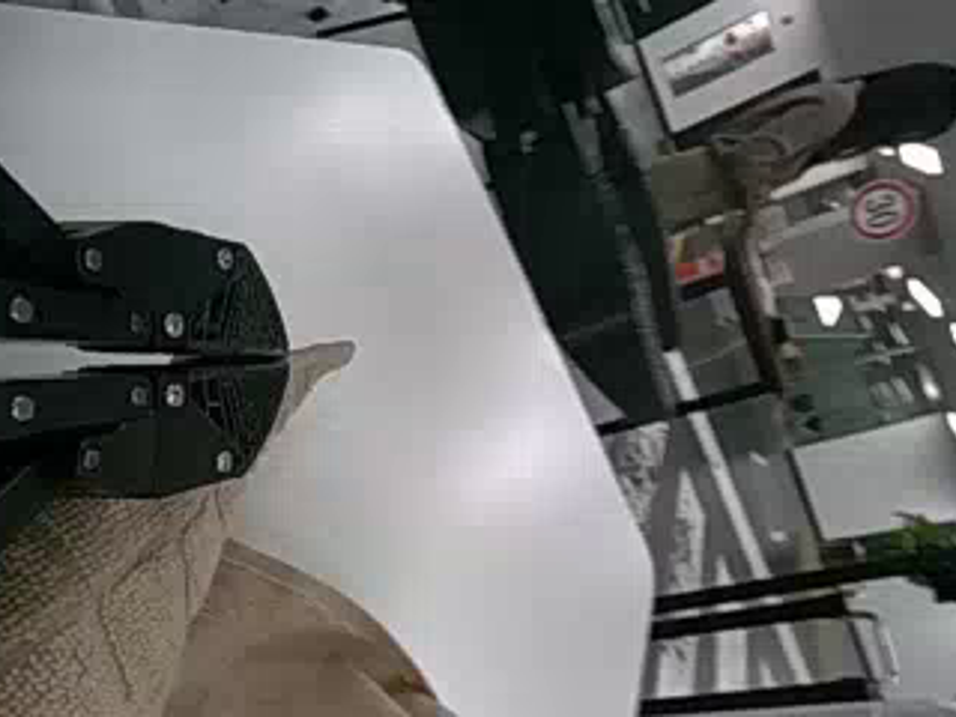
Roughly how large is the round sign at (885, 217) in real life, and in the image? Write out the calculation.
True span ≈ 42.2 cm
Endpoints: (885, 180), (885, 240)
Span in the image = 240 − 180 = 60 px
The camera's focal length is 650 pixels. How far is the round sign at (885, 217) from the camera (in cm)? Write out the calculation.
Distance from the camera = focal length × true span ÷ span in the image = 650 × 42.2 ÷ 60 = 457.2 cm
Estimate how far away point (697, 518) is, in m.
4.39
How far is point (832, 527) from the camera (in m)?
8.82
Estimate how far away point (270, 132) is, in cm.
36.7
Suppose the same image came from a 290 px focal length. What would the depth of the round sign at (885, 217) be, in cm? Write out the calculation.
Distance from the camera = focal length × true span ÷ span in the image = 290 × 42.2 ÷ 60 = 204.0 cm
